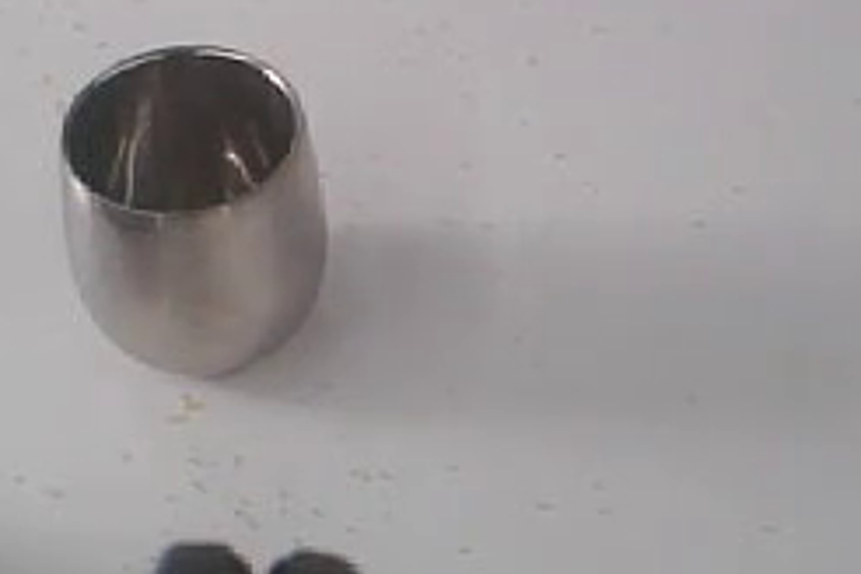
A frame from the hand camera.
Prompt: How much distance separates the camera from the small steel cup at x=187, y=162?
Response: 503 millimetres

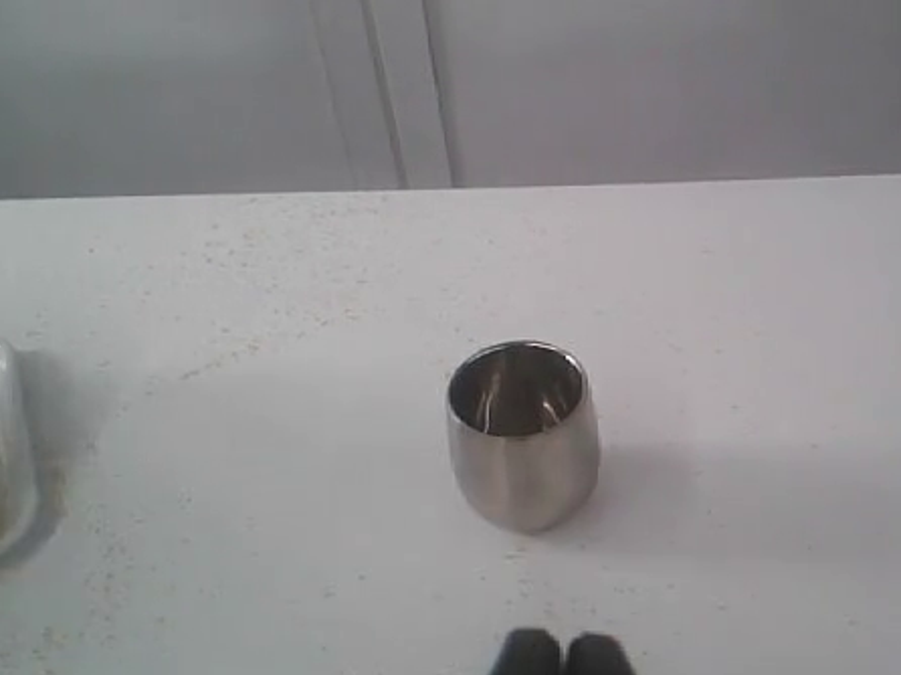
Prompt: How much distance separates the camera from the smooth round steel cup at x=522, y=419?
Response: 505 millimetres

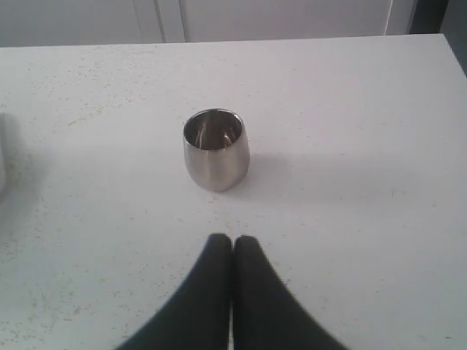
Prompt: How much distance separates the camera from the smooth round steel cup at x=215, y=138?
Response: 503 millimetres

